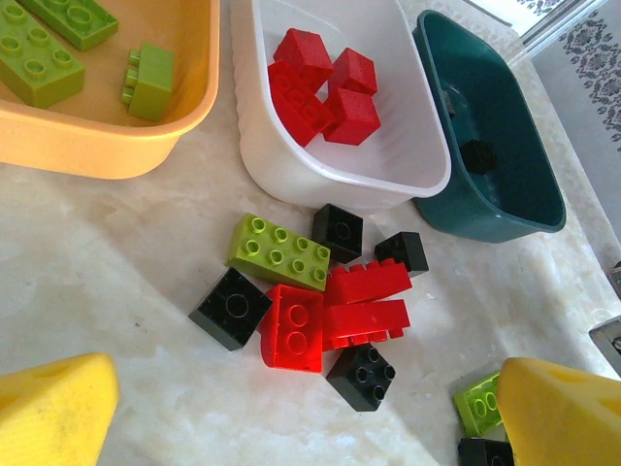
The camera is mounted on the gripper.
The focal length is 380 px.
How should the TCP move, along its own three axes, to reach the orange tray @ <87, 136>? 0.092 metres to the left, then 0.040 metres up, then 0.092 metres forward
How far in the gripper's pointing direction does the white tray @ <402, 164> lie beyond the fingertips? 0.256 metres
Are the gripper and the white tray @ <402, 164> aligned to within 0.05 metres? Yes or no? no
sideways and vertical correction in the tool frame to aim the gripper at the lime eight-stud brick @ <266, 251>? 0.025 metres to the left, then 0.039 metres down
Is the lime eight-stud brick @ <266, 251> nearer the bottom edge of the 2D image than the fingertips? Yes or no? no
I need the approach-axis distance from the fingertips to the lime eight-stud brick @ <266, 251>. 0.137 metres
